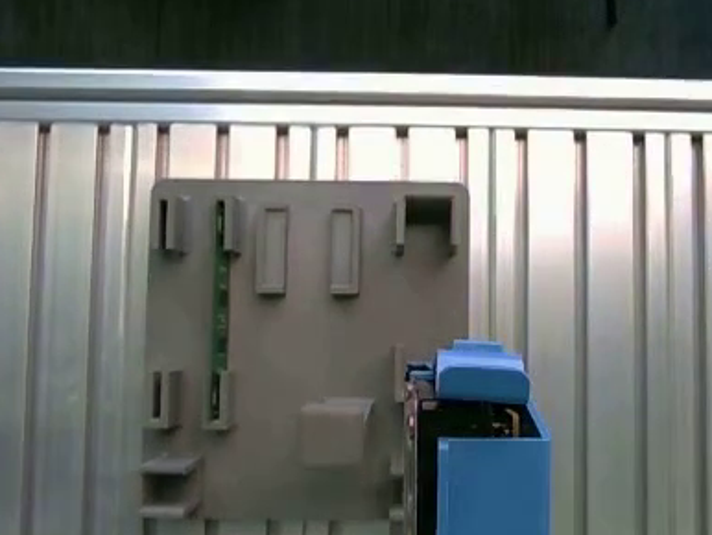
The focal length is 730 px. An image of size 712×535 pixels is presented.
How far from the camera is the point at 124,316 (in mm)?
485

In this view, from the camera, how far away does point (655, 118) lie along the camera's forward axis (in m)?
0.48

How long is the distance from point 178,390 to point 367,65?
991 mm

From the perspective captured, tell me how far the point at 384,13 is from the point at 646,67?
19.35 inches

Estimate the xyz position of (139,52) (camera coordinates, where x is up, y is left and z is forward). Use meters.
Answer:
(0.387, 0.389, 1.370)

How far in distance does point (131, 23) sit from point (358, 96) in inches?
40.32

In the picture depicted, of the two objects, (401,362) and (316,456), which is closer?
(316,456)

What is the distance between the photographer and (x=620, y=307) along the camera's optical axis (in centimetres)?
46.6

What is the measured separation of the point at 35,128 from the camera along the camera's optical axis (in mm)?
503

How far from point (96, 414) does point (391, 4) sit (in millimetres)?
1070

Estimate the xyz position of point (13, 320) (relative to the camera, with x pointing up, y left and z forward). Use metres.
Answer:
(-0.035, 0.221, 0.489)

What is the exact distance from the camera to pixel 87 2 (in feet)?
4.55

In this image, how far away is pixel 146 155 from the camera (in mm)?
496

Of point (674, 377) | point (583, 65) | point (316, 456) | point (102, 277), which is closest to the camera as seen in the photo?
point (316, 456)

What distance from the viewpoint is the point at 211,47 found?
1362 millimetres

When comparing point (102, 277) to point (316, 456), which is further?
point (102, 277)

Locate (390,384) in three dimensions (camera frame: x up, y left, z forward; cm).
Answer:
(-7.5, -2.2, 46.3)

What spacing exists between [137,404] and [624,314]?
322 mm

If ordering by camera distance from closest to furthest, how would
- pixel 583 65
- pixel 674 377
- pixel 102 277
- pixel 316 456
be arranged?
pixel 316 456 → pixel 674 377 → pixel 102 277 → pixel 583 65

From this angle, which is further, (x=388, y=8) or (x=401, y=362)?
(x=388, y=8)

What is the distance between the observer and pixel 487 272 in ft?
1.56

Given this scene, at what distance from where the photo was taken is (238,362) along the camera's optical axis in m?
0.47

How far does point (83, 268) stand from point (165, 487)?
15.3 centimetres
